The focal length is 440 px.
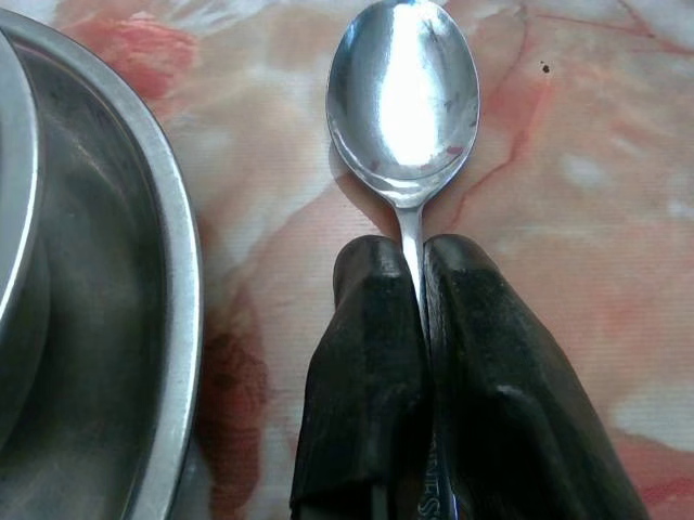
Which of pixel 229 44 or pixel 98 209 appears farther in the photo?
pixel 229 44

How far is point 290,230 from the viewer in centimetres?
11.1

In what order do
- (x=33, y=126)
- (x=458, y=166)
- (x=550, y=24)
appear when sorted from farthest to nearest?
(x=550, y=24) → (x=458, y=166) → (x=33, y=126)

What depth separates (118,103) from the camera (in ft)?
0.29

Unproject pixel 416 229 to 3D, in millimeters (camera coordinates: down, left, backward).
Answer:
(-6, -19, -109)

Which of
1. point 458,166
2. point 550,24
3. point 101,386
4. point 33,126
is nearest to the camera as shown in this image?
point 33,126

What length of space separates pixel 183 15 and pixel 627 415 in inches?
6.87

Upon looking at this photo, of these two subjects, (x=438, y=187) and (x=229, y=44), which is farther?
(x=229, y=44)

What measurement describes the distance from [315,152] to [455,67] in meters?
0.05

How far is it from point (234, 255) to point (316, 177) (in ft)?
0.10

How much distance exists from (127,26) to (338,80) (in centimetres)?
8.1

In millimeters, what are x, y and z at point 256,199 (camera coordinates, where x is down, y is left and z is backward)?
(-14, 23, -116)

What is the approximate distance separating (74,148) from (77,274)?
0.107 feet

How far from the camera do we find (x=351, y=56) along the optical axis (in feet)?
0.40

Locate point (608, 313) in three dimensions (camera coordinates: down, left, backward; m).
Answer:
(0.015, -0.064, -0.102)

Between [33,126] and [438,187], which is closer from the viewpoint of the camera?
[33,126]

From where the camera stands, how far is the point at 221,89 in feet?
0.44

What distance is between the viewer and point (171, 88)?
136mm

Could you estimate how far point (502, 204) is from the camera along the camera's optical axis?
0.374ft

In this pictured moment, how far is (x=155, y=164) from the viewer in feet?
0.27

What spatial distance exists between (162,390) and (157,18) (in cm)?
13.6

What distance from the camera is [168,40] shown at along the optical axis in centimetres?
14.4

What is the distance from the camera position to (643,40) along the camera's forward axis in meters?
0.14
